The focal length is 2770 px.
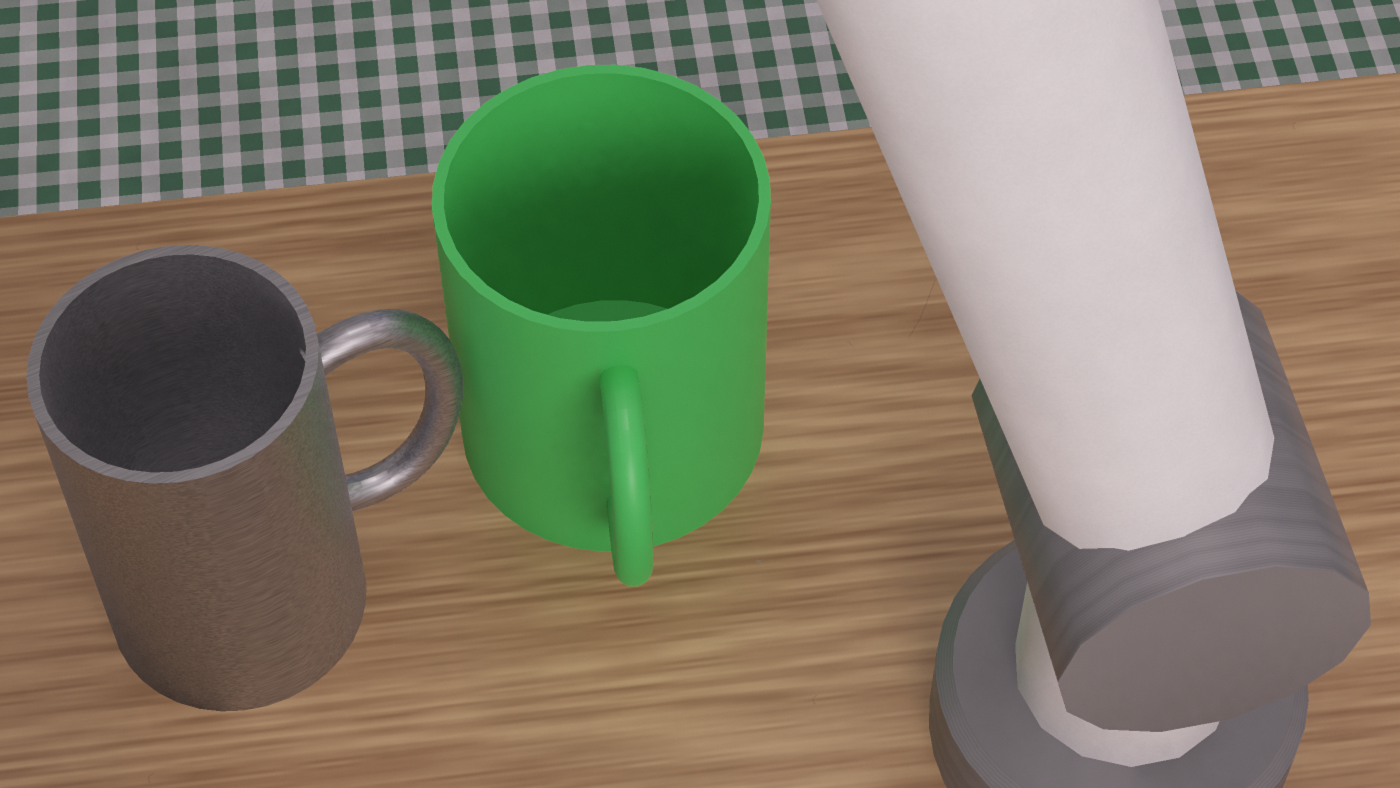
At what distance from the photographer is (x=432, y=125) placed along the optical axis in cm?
187.7

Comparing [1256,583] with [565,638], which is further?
[565,638]

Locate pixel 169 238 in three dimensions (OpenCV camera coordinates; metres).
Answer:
(-0.158, -0.046, 0.823)

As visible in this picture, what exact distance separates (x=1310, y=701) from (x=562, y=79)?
0.257 metres

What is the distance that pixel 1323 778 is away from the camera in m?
0.723

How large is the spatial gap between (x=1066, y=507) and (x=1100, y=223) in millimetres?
111

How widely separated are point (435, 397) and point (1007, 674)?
0.164m

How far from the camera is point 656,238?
0.777 metres

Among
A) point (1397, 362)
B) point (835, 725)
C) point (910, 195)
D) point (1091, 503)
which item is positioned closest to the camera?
point (910, 195)

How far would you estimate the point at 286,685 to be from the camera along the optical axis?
0.731 metres

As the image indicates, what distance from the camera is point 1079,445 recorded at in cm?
55.9

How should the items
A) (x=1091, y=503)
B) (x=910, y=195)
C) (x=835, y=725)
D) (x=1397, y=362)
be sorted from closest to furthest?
(x=910, y=195)
(x=1091, y=503)
(x=835, y=725)
(x=1397, y=362)

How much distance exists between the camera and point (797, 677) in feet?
2.427

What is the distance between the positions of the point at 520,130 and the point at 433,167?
1.138m

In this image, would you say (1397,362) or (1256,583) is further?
(1397,362)

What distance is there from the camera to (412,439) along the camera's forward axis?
2.416 feet

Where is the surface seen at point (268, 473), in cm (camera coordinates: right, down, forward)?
(-10.2, 1.9, 65.4)

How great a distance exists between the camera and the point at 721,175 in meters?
0.734

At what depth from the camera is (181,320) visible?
27.54 inches

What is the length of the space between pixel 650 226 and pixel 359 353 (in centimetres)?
11.8

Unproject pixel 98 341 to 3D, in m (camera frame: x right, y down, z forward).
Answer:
(-0.150, -0.013, 0.689)

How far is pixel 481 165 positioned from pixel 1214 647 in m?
0.236

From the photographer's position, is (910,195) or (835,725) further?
(835,725)
